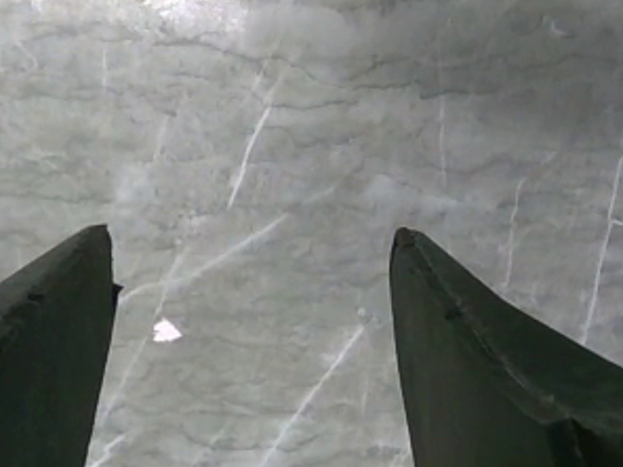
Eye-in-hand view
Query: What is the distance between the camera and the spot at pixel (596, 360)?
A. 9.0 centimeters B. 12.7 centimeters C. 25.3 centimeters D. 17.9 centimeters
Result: A.
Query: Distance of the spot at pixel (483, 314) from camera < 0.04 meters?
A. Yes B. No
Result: B.
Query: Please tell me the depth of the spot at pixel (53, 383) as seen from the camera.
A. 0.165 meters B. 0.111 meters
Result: B.
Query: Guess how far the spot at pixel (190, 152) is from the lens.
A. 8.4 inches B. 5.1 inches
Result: A.
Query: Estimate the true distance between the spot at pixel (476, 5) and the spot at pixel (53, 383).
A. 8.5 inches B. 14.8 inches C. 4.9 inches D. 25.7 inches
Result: C.
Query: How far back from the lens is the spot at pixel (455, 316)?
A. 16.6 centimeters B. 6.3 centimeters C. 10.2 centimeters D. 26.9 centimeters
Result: C.
